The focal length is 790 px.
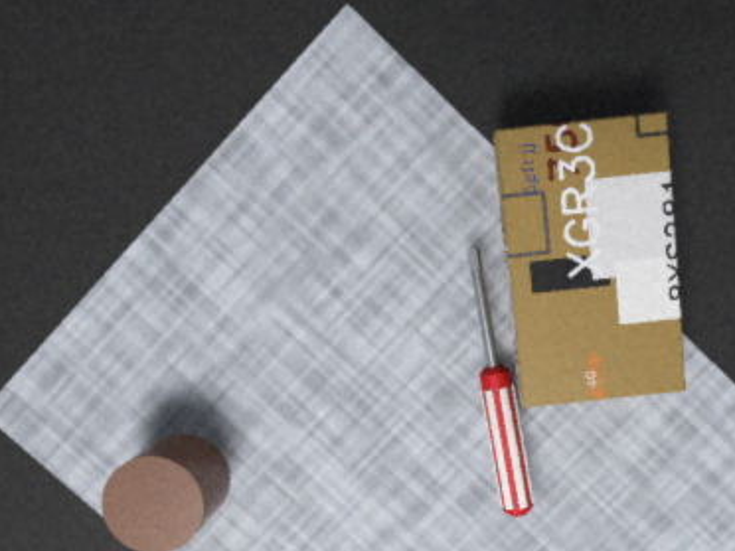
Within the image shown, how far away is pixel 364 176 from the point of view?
1.233 ft

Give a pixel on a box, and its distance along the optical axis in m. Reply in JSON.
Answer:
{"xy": [591, 259], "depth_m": 0.333}

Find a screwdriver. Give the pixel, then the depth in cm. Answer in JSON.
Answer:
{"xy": [500, 409], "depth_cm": 35.8}

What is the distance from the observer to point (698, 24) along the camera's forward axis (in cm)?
35.4

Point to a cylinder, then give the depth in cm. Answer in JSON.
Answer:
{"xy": [166, 494], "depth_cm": 35.2}

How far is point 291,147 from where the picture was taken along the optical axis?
0.380 metres

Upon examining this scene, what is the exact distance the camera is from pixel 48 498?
1.321 feet

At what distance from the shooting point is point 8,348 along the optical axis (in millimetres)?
401

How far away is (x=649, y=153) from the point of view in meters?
0.328

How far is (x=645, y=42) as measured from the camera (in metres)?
0.358

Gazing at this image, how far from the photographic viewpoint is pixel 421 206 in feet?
1.224
